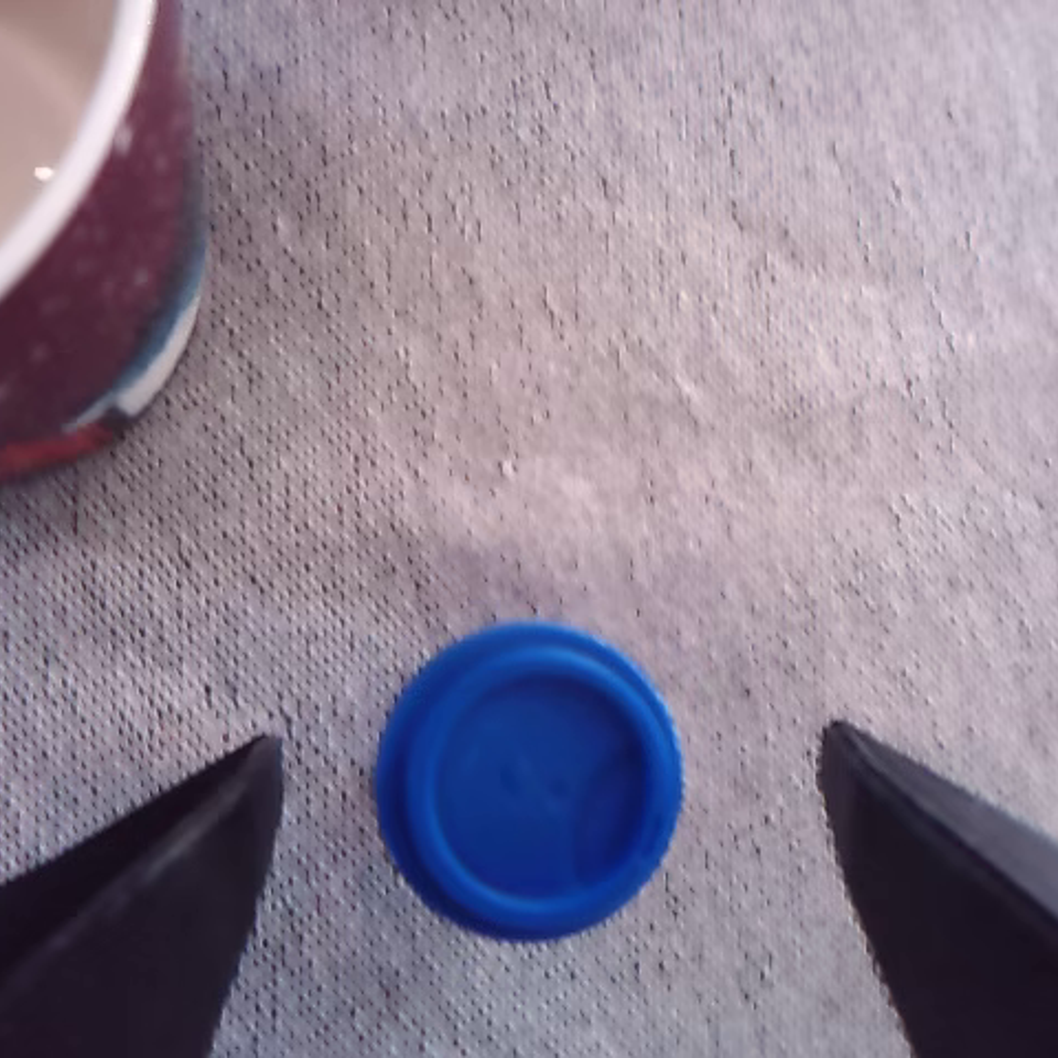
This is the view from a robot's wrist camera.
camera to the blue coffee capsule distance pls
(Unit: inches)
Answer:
4.5
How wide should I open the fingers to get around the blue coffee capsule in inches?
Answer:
1.4
